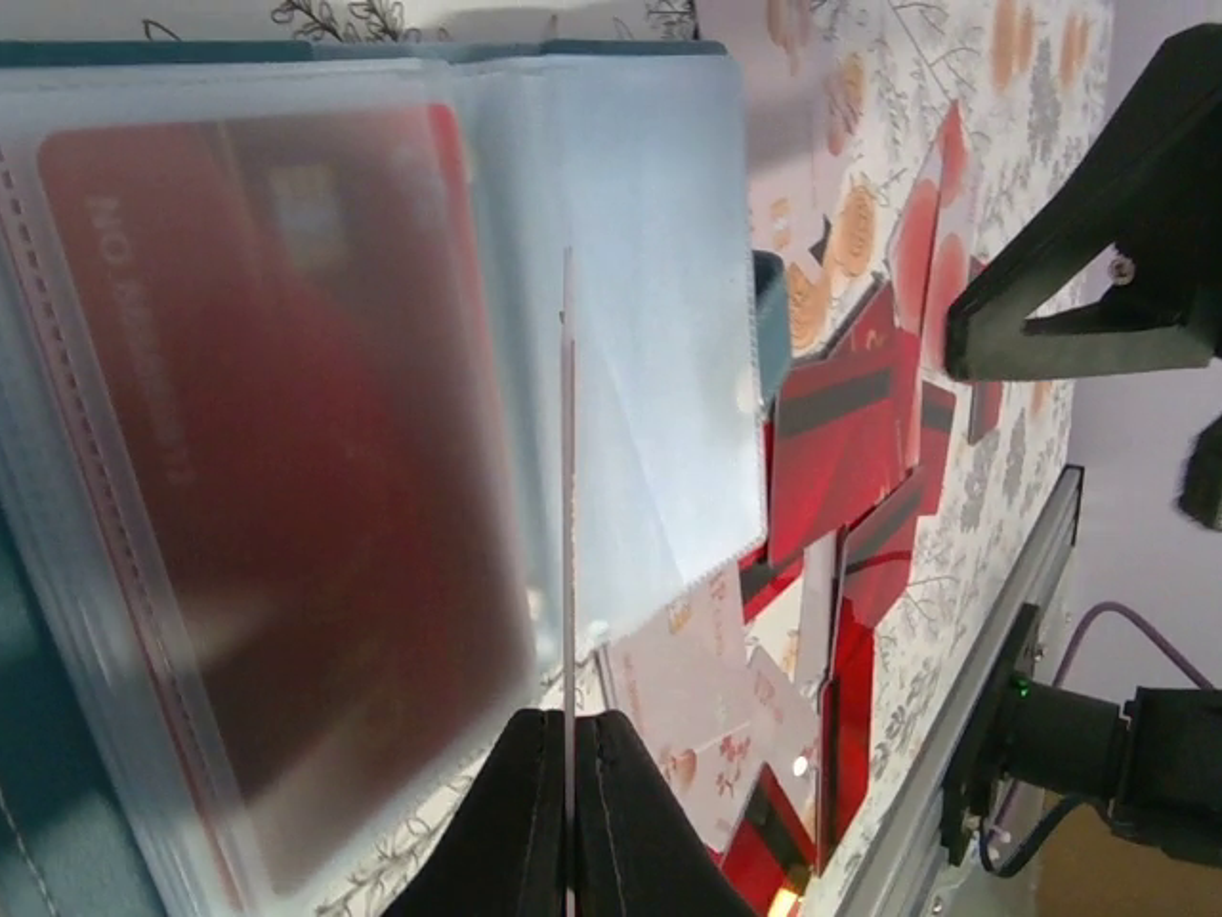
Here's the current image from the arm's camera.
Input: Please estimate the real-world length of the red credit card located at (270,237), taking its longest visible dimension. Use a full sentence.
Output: The object referred to as the red credit card located at (270,237) is roughly 88 mm long.
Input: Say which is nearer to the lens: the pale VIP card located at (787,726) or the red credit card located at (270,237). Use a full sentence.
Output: Between the pale VIP card located at (787,726) and the red credit card located at (270,237), the one closer to the camera is the red credit card.
